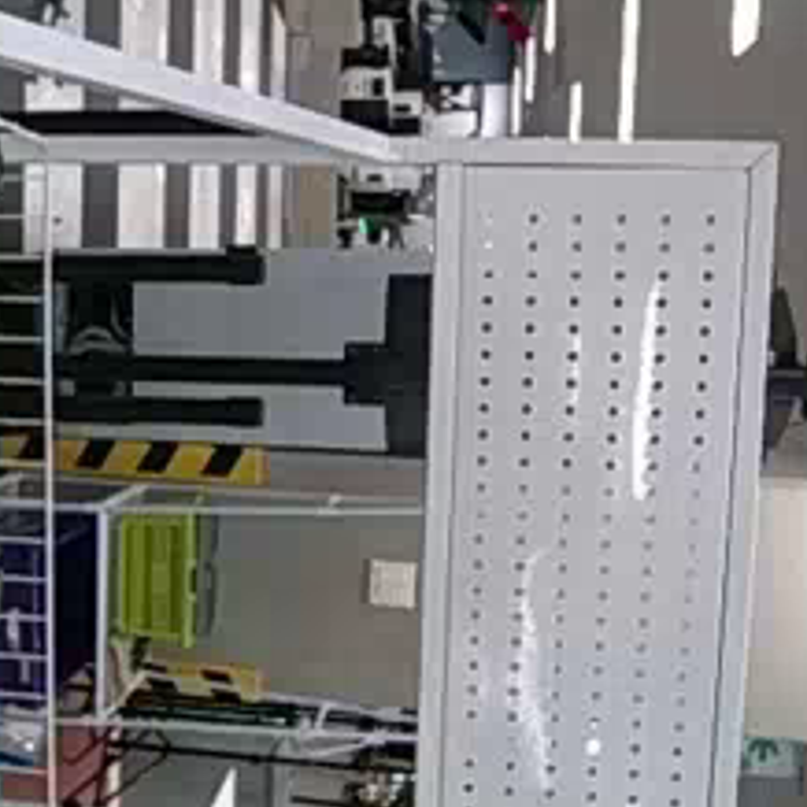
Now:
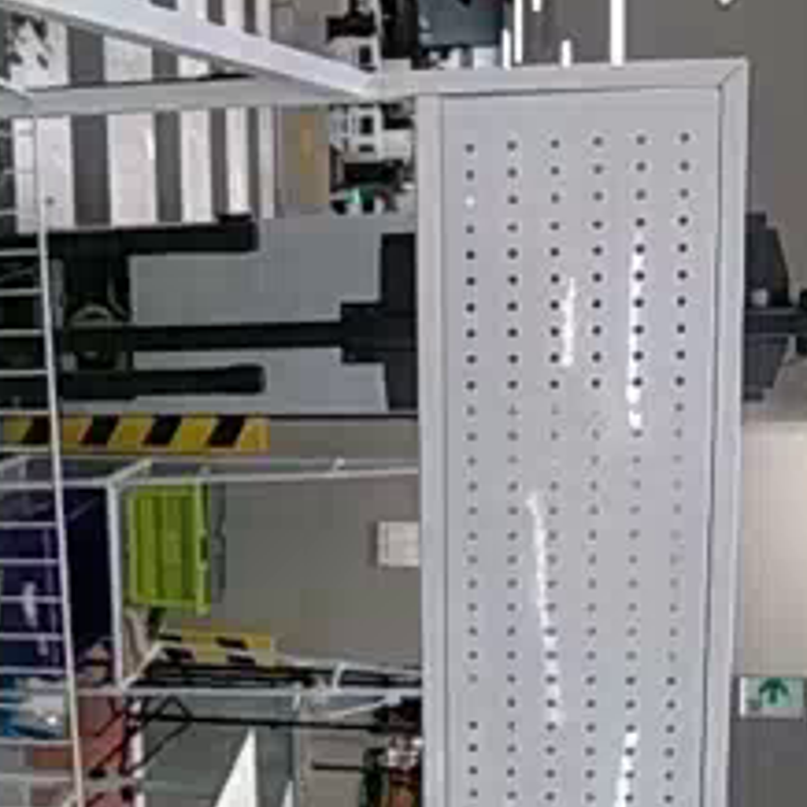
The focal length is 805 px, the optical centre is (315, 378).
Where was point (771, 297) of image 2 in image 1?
[779, 358]
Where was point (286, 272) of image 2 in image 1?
[291, 307]
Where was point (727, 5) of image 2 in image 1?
[739, 59]
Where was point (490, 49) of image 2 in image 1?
[501, 86]
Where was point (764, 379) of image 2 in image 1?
[769, 438]
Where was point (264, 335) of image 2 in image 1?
[265, 369]
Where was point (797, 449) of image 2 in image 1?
[797, 507]
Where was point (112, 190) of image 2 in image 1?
[120, 213]
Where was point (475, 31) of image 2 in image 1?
[488, 68]
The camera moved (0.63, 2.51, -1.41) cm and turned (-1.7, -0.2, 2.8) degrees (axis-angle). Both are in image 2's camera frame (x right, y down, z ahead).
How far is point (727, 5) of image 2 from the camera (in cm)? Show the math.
Match in image 1: (739, 59)
Lens distortion: small
With the camera's turn undone = (739, 59) rotated by (1.7, 0.2, -2.8) degrees = (731, 10)
Disparity in y = 10 - 5 = 5 px, too small to triangulate
Depth: about 373.8 cm
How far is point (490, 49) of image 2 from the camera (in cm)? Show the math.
Match in image 1: (501, 86)
Lens distortion: small
With the camera's turn undone = (501, 86) rotated by (1.7, 0.2, -2.8) degrees = (491, 49)
Disparity in x = 491 - 490 = 1 px, too small to triangulate
Depth: about 726.1 cm
